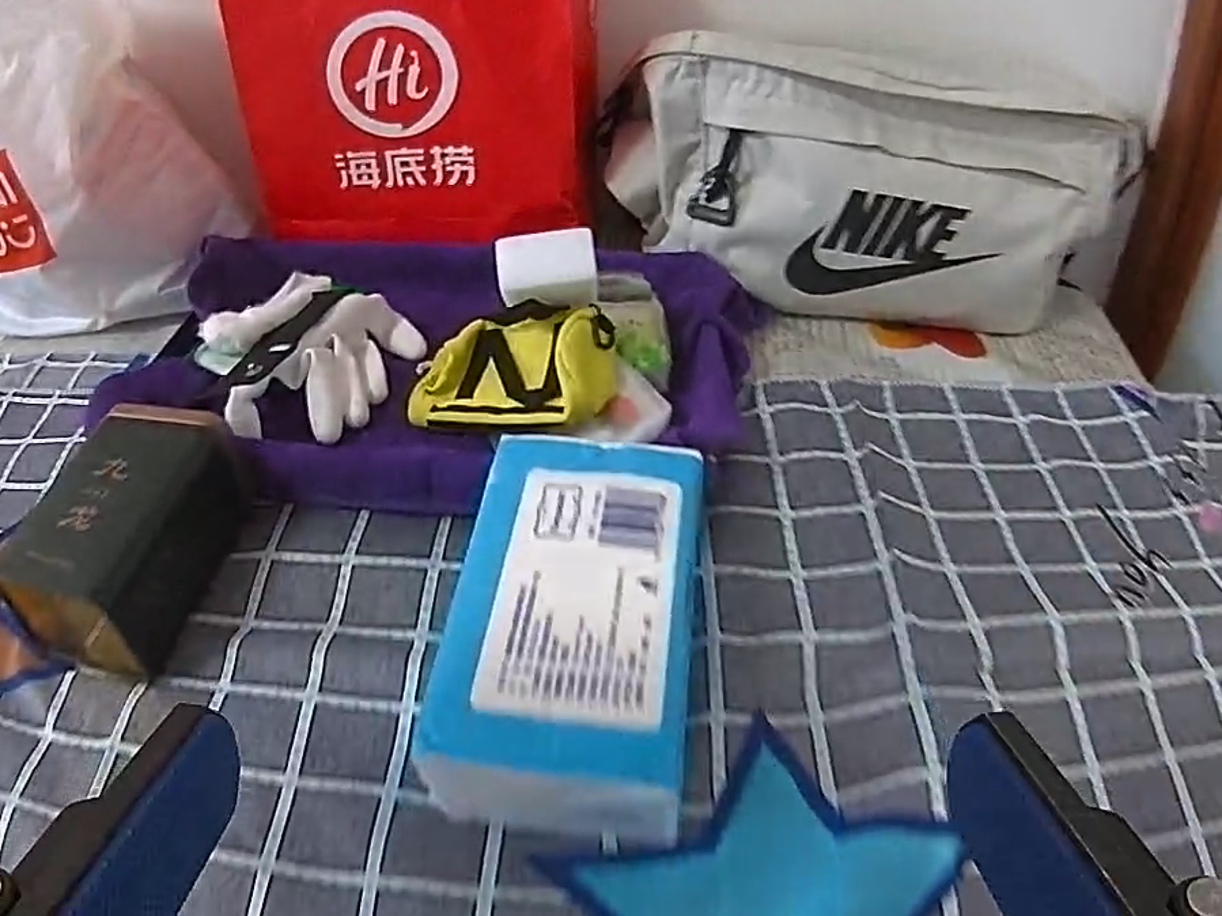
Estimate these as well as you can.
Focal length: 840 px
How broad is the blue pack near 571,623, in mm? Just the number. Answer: 92
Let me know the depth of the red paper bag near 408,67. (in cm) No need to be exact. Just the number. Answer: 46
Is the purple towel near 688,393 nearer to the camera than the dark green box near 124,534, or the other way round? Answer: dark green box
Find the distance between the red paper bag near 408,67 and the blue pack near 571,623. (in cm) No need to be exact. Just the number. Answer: 36
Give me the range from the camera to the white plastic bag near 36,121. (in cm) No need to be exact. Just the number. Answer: 40
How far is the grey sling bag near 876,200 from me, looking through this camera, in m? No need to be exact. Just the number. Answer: 0.48
